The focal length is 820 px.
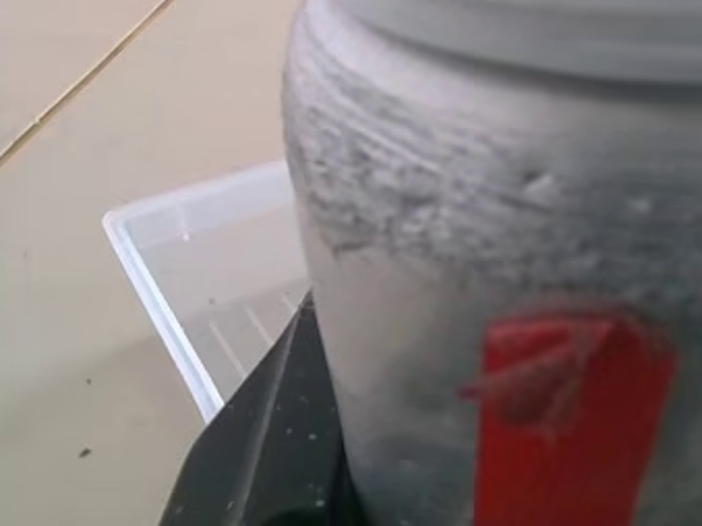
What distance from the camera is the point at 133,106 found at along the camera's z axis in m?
0.39

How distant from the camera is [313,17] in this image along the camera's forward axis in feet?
0.19

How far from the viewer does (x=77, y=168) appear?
35.3 centimetres

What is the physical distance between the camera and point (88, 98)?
0.40m

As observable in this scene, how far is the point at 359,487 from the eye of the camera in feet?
0.21

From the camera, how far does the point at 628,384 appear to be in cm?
5.5

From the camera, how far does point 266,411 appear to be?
7.0 cm

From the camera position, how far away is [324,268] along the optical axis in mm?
59

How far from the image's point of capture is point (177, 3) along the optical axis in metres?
0.49
